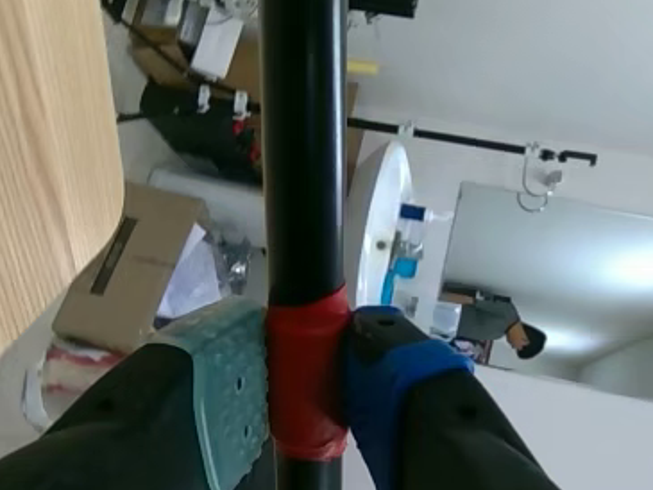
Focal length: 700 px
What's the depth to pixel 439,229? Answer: About 7.9 feet.
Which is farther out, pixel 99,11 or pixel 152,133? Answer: Pixel 152,133.
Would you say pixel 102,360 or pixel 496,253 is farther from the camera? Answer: Pixel 496,253.
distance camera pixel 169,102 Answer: About 6.4 feet.
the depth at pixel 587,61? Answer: About 6.4 feet.
